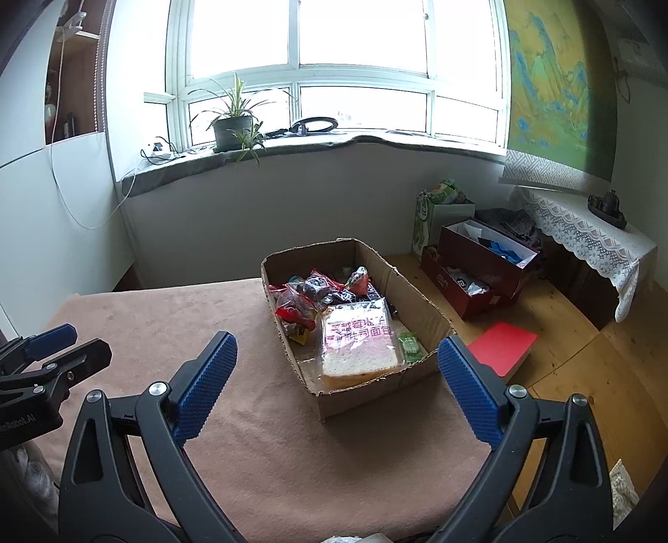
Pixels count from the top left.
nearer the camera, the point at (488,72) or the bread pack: The bread pack.
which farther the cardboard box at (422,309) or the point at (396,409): The cardboard box at (422,309).
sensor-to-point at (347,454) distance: 19.7 centimeters.
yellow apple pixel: Not in the image.
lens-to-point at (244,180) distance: 75.9 centimeters.
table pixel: (234,439)
